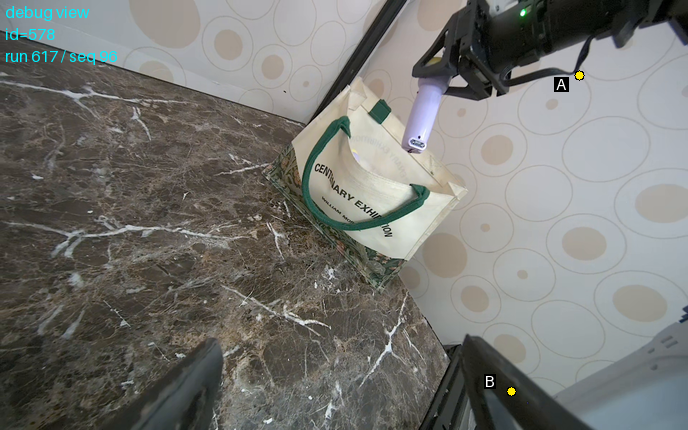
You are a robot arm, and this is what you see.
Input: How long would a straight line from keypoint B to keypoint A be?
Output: 0.594 m
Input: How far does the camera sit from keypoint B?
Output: 0.069 m
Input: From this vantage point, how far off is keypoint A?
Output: 0.431 m
